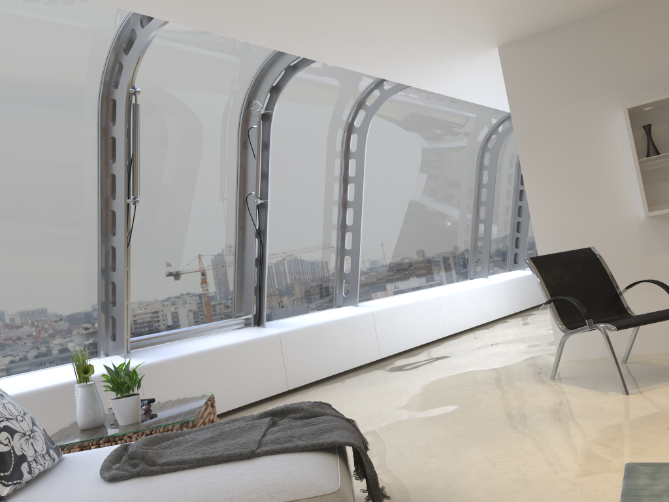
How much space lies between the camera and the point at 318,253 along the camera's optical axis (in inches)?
272

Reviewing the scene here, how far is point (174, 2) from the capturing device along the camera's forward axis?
11.9 feet

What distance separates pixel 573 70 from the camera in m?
5.02

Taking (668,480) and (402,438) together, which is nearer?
(668,480)

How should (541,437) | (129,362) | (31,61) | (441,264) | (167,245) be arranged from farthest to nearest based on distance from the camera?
(441,264)
(167,245)
(31,61)
(129,362)
(541,437)

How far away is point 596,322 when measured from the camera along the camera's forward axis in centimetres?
431

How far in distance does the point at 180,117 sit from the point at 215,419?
2.83 metres

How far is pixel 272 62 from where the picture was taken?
548 centimetres

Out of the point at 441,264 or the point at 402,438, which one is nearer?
the point at 402,438

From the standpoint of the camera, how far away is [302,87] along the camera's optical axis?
20.0 feet

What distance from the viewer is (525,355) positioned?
573cm

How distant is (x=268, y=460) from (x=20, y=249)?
3.34 m

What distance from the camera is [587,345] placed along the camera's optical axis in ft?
16.5

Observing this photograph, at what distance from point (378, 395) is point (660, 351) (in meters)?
2.35

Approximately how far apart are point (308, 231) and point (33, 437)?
4655 mm

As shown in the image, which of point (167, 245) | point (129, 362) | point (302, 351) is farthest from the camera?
point (302, 351)

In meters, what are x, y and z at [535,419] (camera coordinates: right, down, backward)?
(1.20, 1.01, -3.47)

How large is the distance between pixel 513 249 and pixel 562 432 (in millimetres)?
8208

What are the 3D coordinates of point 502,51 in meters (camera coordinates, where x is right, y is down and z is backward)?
(1.53, -1.82, -5.30)

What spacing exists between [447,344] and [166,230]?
4041 millimetres

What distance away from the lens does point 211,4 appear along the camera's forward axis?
12.2ft

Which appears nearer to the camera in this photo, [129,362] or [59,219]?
[129,362]

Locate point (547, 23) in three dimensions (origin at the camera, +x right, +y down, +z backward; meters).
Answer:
(1.83, -1.95, -4.97)
